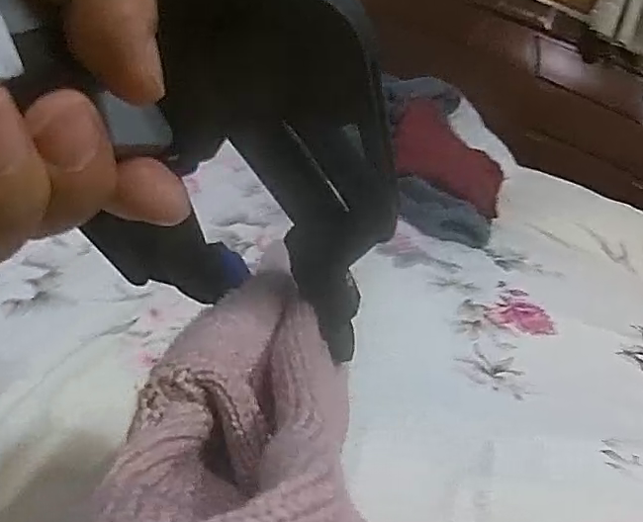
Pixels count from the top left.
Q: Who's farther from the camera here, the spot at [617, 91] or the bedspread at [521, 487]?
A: The spot at [617, 91] is further.
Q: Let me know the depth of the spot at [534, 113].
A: It's roughly 1578mm from the lens.
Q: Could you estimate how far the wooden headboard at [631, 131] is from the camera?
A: Its depth is about 1528mm.
